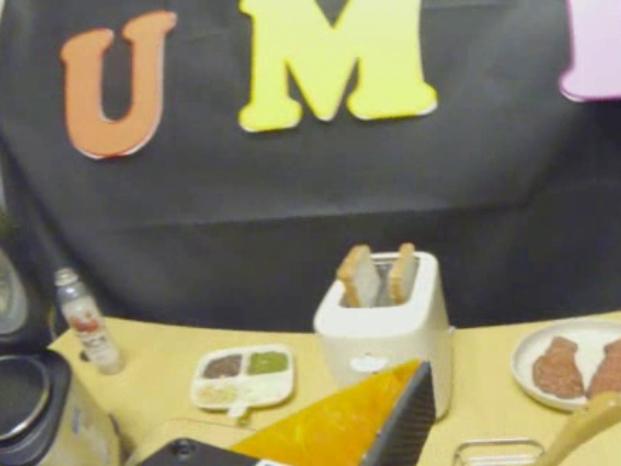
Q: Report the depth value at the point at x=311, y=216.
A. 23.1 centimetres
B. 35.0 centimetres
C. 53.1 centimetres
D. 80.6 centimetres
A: D
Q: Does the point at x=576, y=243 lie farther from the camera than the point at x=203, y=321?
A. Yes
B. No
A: B
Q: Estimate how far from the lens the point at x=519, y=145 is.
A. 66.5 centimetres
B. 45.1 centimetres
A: A
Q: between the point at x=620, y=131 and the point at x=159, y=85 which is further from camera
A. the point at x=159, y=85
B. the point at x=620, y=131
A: A
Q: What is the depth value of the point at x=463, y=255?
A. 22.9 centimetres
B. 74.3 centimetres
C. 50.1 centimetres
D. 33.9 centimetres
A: B
